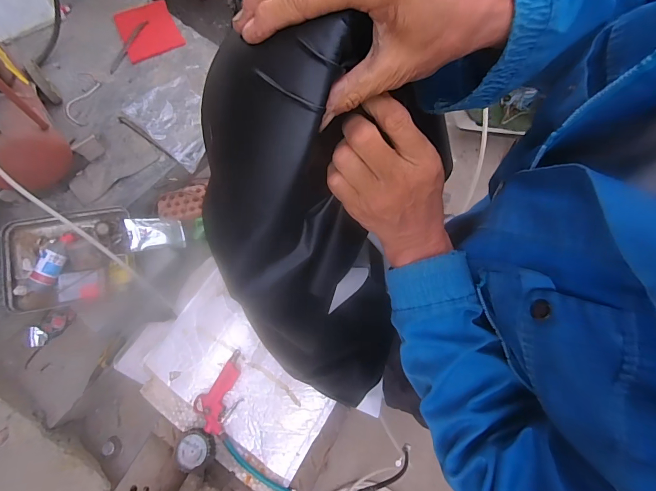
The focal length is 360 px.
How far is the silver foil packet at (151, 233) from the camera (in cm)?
115.7
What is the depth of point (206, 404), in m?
0.661
